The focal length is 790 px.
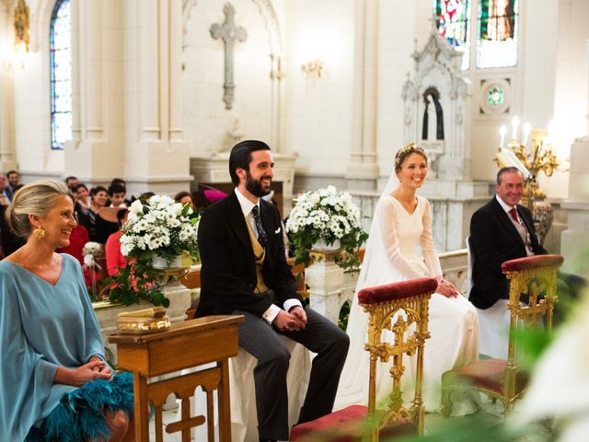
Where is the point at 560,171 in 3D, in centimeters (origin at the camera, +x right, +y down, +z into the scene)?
(351, -65, 1048)

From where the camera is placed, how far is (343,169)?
1424 centimetres

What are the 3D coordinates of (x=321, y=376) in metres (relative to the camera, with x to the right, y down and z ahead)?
(0.13, 0.77, 3.92)

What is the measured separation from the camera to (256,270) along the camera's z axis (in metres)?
4.08

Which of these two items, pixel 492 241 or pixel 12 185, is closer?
pixel 492 241

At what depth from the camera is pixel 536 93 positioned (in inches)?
458

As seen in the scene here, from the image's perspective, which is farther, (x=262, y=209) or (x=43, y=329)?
(x=262, y=209)

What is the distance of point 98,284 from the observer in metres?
5.82

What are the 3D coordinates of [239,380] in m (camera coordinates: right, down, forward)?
(-0.28, 0.80, 3.98)

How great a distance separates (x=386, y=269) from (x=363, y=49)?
364 inches

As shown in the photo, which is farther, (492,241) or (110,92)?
(110,92)

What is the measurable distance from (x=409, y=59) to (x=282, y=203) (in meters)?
3.30

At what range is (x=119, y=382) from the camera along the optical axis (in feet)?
10.6

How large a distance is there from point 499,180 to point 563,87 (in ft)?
15.2

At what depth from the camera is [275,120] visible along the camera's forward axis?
49.1 feet

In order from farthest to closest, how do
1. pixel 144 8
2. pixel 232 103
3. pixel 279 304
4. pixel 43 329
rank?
pixel 232 103, pixel 144 8, pixel 279 304, pixel 43 329

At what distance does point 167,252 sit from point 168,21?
8.08 meters

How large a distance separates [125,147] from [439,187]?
4846 millimetres

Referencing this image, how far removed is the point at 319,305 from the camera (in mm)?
5875

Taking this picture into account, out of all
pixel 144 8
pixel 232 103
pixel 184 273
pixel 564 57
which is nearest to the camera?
pixel 184 273

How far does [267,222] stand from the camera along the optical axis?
413 centimetres

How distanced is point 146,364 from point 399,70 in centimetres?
1117

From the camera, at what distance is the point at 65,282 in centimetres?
333
